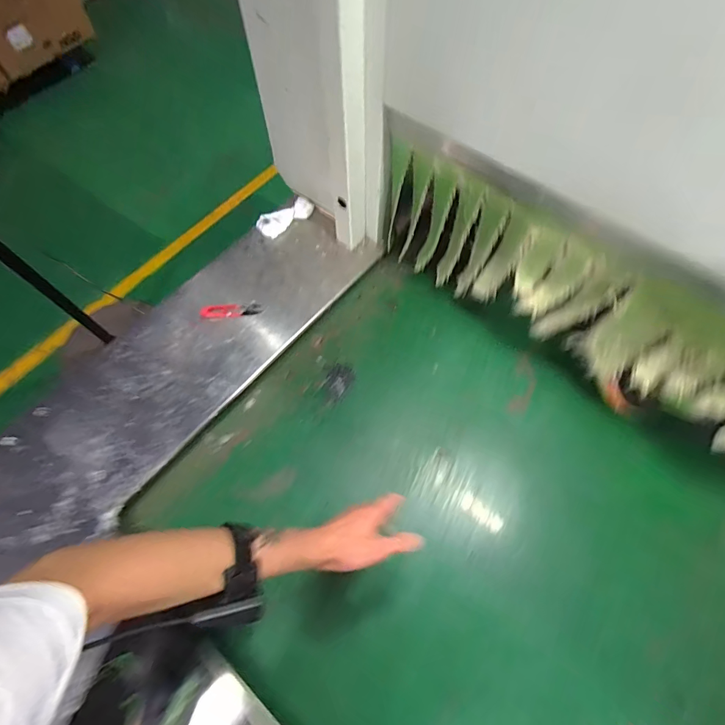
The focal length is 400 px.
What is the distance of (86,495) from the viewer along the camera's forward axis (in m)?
0.56

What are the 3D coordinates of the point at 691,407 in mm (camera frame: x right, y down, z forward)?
(417, 59, 518)

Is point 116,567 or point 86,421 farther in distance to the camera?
point 86,421

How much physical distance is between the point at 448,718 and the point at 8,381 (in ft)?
5.13

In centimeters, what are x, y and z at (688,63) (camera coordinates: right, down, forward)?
(29.1, -26.7, 37.7)

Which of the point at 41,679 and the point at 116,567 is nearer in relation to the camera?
the point at 41,679

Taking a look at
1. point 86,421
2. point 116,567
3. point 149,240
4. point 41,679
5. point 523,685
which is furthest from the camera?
point 149,240

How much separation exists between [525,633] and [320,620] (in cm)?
26.9

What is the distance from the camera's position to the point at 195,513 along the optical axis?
22.13 inches

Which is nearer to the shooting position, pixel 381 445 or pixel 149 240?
pixel 381 445

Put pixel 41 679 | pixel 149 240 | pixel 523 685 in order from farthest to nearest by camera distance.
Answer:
pixel 149 240 → pixel 523 685 → pixel 41 679

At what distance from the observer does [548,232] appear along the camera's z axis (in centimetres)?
51.6

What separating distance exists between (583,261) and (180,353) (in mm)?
606

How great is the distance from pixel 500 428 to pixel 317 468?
0.30 metres

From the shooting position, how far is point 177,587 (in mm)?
327

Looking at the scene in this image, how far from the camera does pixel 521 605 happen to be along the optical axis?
0.53 metres

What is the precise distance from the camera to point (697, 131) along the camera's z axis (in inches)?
15.44

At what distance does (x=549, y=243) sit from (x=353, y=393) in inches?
14.14

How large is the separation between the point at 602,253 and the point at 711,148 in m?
0.13

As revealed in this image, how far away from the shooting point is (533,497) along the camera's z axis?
591mm

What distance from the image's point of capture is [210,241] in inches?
63.33

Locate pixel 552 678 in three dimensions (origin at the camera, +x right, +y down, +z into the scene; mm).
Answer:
(237, 398, 493)

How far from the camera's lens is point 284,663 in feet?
1.62
